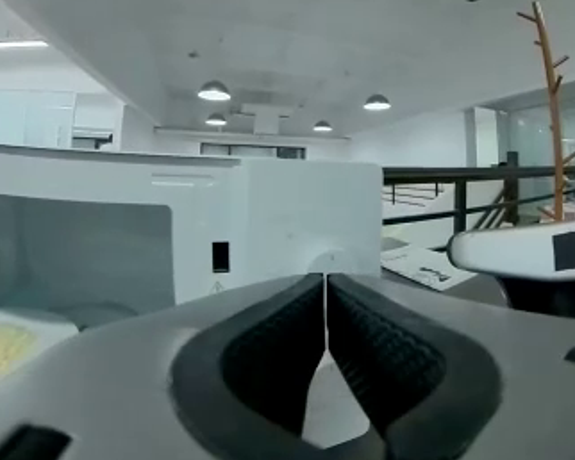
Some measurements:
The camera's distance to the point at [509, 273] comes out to 0.4 ft.
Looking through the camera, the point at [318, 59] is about 15.3 ft away.
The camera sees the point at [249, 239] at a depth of 0.6 ft.
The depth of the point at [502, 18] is 8.1 ft.
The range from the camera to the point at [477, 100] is 11.0 ft.
